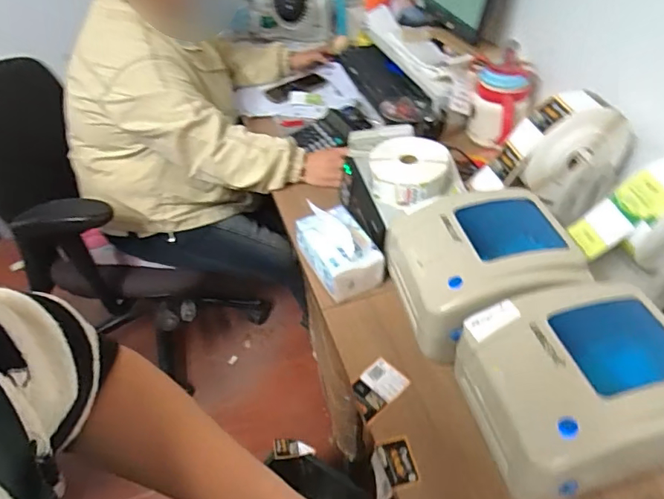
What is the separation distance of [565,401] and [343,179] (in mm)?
602

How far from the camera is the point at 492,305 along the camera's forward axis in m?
0.60

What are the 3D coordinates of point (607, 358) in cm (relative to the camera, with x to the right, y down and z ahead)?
(29.3, 11.6, 52.2)

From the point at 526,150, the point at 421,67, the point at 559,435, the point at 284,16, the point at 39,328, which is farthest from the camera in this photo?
the point at 284,16

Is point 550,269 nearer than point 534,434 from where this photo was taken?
No

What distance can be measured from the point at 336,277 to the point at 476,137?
50.5 cm

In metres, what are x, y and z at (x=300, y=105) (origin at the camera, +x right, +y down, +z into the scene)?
(-0.076, -0.351, 1.208)

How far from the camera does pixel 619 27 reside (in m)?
1.32

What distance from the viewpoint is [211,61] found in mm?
1116

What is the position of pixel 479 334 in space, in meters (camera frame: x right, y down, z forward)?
(0.176, 0.100, 0.585)

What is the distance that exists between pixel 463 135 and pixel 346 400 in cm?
60.5

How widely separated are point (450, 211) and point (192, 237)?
70.5cm

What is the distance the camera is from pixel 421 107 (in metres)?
1.03

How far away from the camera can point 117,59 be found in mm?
940

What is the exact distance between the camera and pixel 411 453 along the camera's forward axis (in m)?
0.62

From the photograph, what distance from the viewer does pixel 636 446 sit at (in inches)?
18.68

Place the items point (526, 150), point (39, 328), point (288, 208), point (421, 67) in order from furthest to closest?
point (421, 67)
point (288, 208)
point (526, 150)
point (39, 328)

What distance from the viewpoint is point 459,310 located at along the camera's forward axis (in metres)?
0.61

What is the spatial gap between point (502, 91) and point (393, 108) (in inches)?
8.64

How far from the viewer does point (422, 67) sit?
1.15m

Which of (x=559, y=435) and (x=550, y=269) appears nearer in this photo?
(x=559, y=435)

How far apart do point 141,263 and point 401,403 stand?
2.753 ft

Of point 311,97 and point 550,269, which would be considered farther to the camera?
point 311,97
